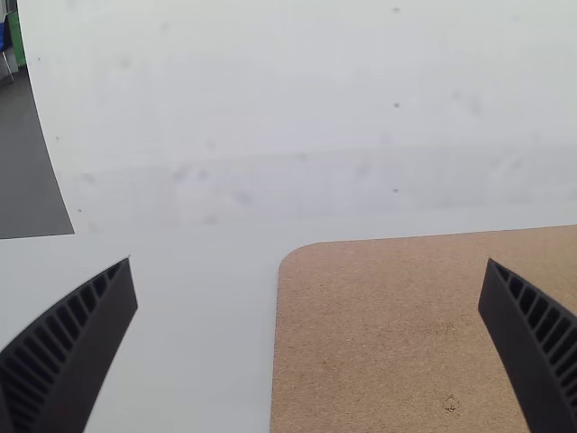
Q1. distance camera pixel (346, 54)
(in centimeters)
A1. 63.7

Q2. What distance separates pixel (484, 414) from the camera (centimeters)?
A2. 29.1

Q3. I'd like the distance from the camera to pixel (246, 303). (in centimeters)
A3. 40.0

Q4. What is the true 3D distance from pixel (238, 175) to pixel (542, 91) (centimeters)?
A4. 49.1

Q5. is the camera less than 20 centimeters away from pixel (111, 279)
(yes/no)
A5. yes

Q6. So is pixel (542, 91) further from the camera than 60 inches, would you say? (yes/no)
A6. no

